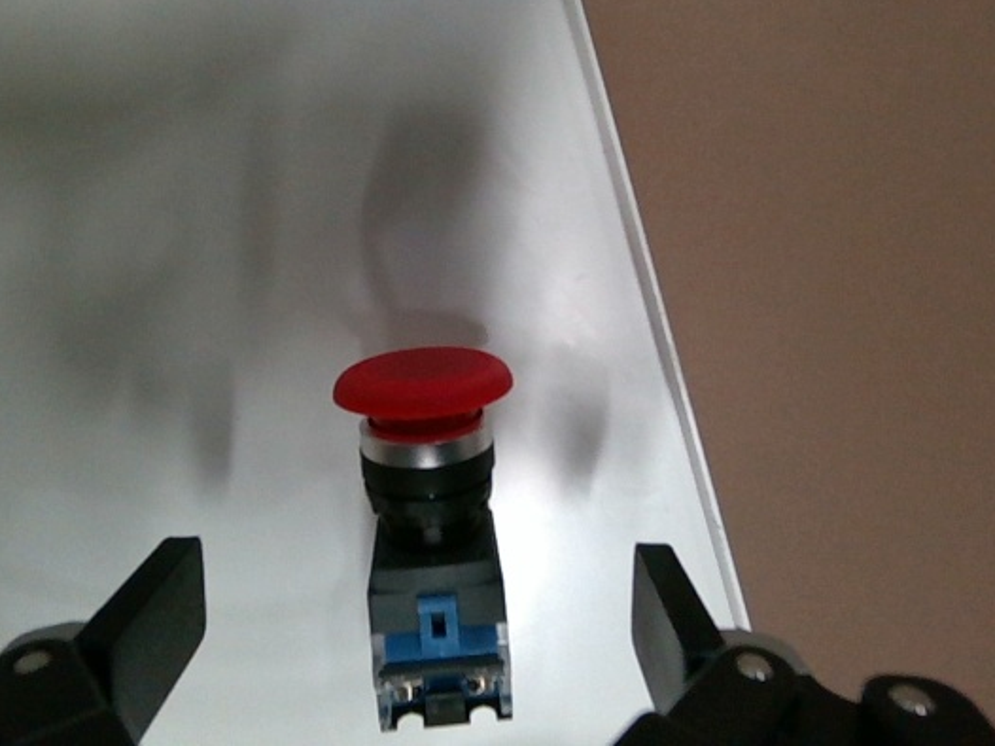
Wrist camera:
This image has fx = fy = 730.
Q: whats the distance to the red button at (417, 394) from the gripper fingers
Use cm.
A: Around 4.1 centimeters, I'd say.
